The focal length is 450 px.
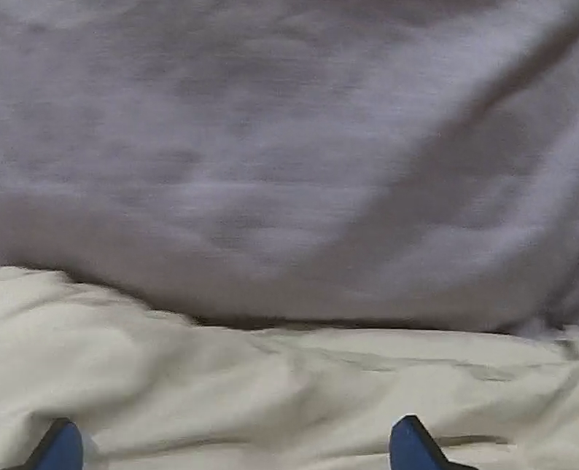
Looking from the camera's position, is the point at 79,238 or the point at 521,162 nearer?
the point at 79,238

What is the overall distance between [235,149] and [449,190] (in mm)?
77

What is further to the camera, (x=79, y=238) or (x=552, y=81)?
(x=552, y=81)

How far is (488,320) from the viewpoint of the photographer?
192 mm

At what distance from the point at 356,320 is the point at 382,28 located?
106 millimetres

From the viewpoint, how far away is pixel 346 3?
127mm

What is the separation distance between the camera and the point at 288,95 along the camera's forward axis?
0.442 ft

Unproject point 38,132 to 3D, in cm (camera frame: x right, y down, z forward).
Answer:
(-8.0, -3.7, 12.6)

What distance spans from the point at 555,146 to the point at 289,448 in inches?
6.38

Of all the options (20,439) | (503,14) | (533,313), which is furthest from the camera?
(533,313)

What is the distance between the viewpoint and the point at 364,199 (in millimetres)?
146

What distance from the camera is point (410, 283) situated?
0.538 feet

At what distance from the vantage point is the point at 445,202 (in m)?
0.156

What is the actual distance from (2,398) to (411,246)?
142 millimetres

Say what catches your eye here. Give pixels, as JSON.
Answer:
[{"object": "puffy cream quilted jacket", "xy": [313, 409]}]

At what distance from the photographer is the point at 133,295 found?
150 millimetres

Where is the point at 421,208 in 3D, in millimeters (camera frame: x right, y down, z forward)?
(47, -10, 154)

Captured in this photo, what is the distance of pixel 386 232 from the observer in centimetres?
15.3
